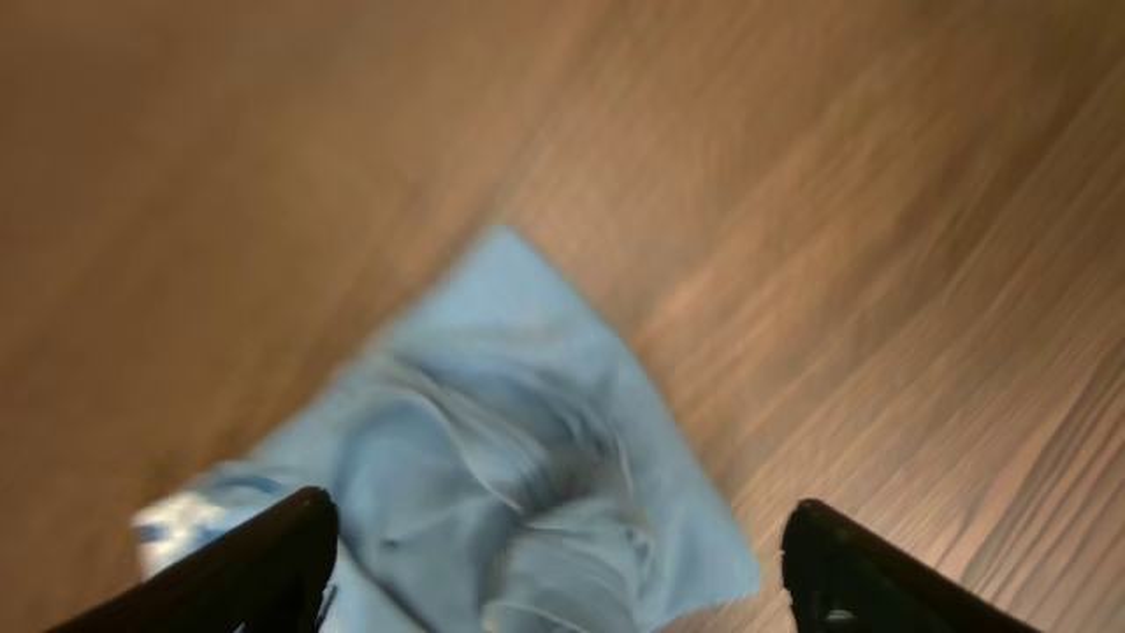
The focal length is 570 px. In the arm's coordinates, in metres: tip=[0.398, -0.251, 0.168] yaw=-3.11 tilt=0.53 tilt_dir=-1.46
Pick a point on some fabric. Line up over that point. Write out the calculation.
Fabric: pixel (489, 445)
Going straight down, the gripper lands at: (578, 420)
Offset right in the image ≈ -0.038 m
Offset up in the image ≈ -0.013 m
Image right, in the arm's axes = (cos(yaw), sin(yaw)) = (cos(-3.11), sin(-3.11)) = (-1.000, -0.032)
Image up, in the arm's axes = (-sin(yaw), cos(yaw)) = (0.032, -1.000)
Move = offset right × image right + offset up × image up = -0.038 × (-1.000, -0.032) + (-0.013) × (0.032, -1.000) = (0.038, 0.014) m
Target = tip + move = (0.398, -0.251) + (0.038, 0.014) = (0.436, -0.237) m
Length of the move = √(0.038² + 0.014²) = 0.040 m
Lined up already (within 0.02 m)? 0.040 ≥ 0.02, so no
